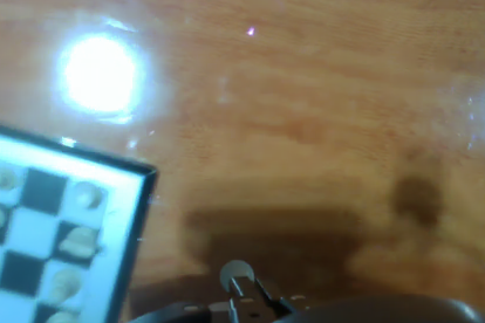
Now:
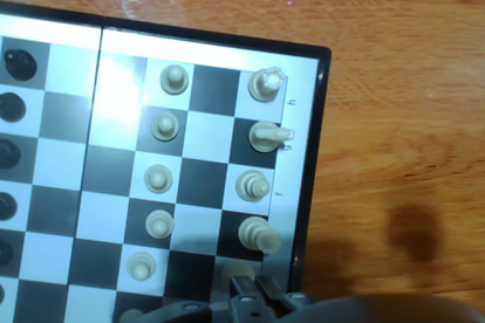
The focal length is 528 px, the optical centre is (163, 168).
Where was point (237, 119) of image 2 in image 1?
[60, 221]
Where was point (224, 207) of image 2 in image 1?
[38, 299]
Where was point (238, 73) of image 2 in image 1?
[66, 179]
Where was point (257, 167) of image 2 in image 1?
[73, 267]
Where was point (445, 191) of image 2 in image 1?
hidden
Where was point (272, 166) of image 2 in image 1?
[87, 268]
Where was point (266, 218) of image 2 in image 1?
[77, 314]
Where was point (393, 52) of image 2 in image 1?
[222, 173]
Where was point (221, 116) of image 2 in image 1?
[46, 216]
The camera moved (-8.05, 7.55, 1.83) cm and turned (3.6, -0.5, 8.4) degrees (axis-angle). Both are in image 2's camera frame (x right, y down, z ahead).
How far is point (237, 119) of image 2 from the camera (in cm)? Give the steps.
Same point in image 1: (60, 221)
Lens distortion: small
Corrected for the turn = (60, 221) rotated by (-3.6, 0.5, -8.4) degrees = (75, 269)
Shift in x = 75 - 237 = -162 px
Pixels from centre = 75 - 163 = -88 px
Depth = (focal length × move right - pixels from centre × move ahead) / shift = (528 × (-8.05) - (-88) × 1.83) / (-162) = (-4250.4 - (-161.04)) / (-162) = -4089.36 / (-162) = 25.2 cm
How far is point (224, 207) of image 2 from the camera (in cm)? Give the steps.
Same point in image 1: (38, 299)
Lens distortion: small
Corrected for the turn = (38, 299) rotated by (-3.6, 0.5, -8.4) degrees = (64, 351)
Shift in x = 64 - 224 = -160 px
Pixels from centre = 64 - 163 = -99 px
Depth = (focal length × move right - pixels from centre × move ahead) / shift = (528 × (-8.05) - (-99) × 1.83) / (-160) = (-4250.4 - (-181.17)) / (-160) = -4069.23 / (-160) = 25.4 cm
